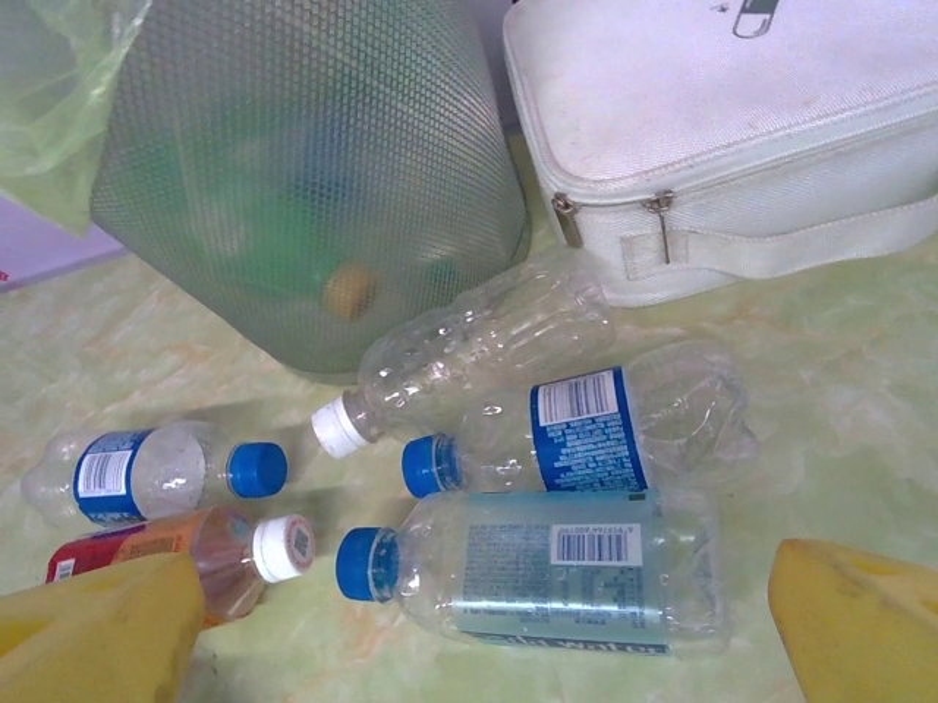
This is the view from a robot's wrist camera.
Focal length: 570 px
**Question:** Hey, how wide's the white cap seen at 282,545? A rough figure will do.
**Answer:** About 30 mm

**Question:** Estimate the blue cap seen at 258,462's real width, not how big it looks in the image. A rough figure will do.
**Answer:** About 31 mm

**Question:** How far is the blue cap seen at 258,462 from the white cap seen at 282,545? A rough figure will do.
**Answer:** About 55 mm

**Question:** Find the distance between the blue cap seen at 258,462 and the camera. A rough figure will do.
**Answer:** About 305 mm

